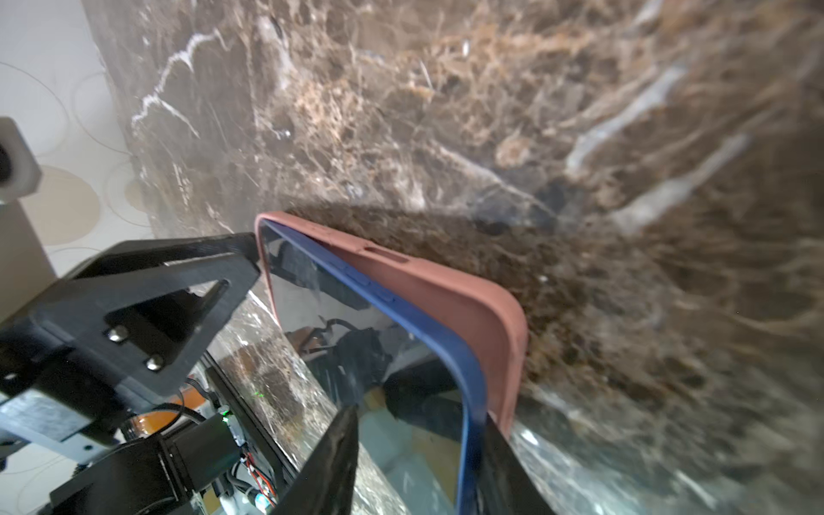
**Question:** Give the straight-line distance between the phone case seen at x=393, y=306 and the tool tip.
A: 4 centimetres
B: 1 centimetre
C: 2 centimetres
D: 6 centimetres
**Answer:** A

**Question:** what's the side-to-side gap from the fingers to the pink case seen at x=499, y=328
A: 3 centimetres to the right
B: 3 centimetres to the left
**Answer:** A

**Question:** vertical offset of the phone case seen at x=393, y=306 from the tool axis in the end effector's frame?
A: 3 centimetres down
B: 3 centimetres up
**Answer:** B

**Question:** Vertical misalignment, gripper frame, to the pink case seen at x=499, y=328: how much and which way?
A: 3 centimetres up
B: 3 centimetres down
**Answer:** A

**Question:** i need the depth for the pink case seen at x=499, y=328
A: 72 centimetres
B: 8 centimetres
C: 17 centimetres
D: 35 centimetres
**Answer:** B

